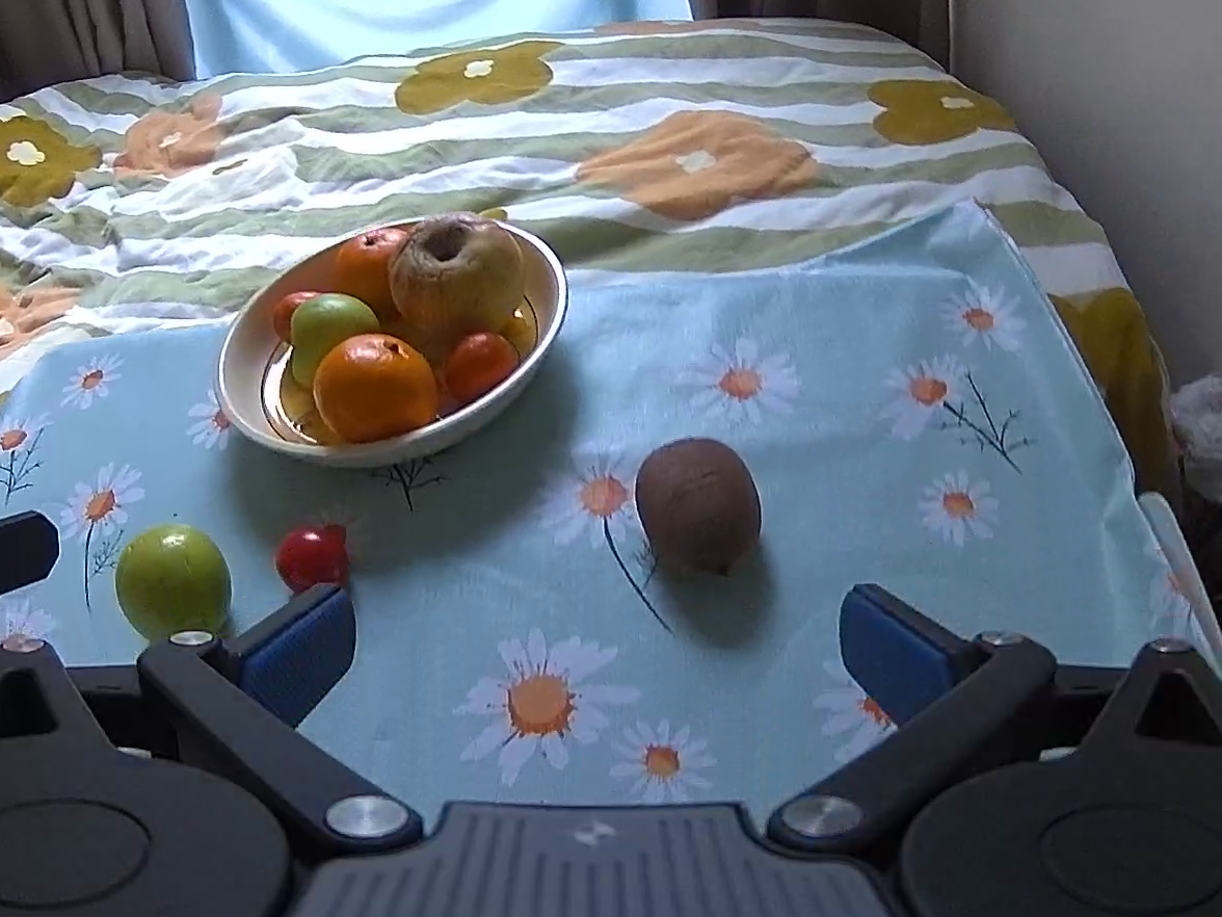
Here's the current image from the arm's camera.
What would you say the width of the brown kiwi is? Measure in mm. Number only. Answer: 48
Out of the white bowl and the brown kiwi, which one is the farther away? Answer: white bowl
Find the distance between the small red fruit and the camera. Measure in mm. Number only. Answer: 312
camera to the loose green apple distance pls
Measure in mm. Number only. Answer: 285
